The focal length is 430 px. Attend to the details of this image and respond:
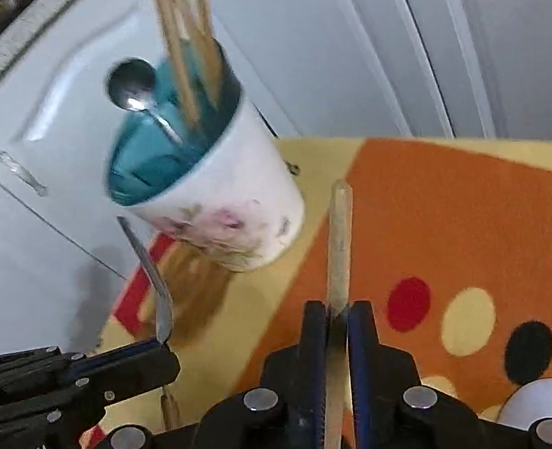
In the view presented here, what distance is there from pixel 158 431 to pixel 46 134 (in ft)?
1.741

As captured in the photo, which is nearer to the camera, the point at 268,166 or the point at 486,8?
the point at 268,166

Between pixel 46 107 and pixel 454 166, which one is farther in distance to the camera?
pixel 46 107

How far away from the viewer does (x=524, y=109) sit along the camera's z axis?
0.541 metres

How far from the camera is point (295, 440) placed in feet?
0.242

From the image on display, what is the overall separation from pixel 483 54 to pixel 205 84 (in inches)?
16.53

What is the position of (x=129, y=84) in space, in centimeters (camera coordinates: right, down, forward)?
(-11.3, -10.3, 29.7)

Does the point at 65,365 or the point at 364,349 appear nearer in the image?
the point at 364,349

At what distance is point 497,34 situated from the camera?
0.463 meters

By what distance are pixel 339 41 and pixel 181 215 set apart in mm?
495

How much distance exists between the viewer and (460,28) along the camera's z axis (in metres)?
0.489

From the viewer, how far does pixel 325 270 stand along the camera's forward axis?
29.5 centimetres

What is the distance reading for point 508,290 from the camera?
216mm

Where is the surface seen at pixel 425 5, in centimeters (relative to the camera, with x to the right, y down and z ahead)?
(19.2, -29.1, 48.7)

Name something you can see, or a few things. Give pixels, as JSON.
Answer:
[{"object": "single chopstick", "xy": [337, 240]}]

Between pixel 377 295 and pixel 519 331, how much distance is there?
0.305ft

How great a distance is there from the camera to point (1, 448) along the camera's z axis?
11.6cm

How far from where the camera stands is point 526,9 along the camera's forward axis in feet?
1.323
